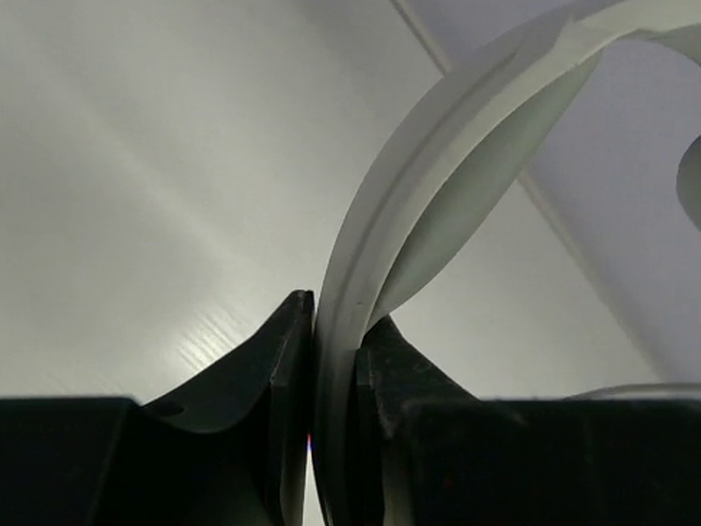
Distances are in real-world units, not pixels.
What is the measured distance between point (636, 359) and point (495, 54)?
2.262 ft

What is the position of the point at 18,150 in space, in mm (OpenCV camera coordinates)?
(-190, -64, 319)

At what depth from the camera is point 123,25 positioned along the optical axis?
361 millimetres

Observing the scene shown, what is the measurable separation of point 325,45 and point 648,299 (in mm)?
475

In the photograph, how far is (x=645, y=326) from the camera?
691 millimetres

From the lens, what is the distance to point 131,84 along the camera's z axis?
361 millimetres

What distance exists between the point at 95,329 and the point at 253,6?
261 millimetres

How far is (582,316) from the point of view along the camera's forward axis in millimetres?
639

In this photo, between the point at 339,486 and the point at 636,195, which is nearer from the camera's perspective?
the point at 339,486

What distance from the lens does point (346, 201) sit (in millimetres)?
455

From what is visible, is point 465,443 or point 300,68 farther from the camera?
point 300,68

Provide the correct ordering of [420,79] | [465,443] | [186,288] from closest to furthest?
[465,443] → [186,288] → [420,79]

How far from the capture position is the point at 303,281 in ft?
1.389

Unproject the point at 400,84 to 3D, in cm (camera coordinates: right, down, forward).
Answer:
(4.5, -16.2, 50.5)

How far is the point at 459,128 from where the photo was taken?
10.5cm

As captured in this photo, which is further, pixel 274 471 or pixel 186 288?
pixel 186 288

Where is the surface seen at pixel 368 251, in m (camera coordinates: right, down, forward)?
(0.003, -0.002, 0.108)

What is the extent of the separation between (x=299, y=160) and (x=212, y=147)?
7.0 cm

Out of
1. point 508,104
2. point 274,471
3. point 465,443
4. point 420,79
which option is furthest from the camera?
point 420,79

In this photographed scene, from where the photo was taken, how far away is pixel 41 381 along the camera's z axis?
12.42 inches

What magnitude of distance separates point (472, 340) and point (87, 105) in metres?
0.371

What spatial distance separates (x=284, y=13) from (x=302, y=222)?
167mm

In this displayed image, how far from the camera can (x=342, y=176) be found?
0.454m
